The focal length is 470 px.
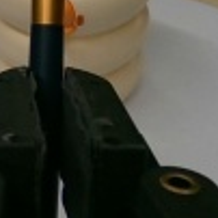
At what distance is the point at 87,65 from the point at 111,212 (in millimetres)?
198

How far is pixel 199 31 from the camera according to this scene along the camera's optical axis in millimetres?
384

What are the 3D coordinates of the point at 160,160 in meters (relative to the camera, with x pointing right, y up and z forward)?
(0.028, -0.029, 0.288)

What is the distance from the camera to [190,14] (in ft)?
1.313

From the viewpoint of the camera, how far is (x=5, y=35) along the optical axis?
268 millimetres

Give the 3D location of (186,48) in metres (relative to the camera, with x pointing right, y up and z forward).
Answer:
(0.055, 0.045, 0.366)

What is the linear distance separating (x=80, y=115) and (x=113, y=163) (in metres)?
0.012

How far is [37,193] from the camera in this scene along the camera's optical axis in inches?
2.89

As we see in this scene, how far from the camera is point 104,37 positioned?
26.4 centimetres

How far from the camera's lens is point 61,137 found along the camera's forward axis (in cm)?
9.0

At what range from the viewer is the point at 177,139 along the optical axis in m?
0.301

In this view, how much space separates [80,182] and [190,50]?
0.979 feet

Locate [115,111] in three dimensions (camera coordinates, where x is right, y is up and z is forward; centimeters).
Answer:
(0.1, 0.0, 8.3)

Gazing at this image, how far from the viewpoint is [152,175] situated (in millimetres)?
72

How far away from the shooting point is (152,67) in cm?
34.8
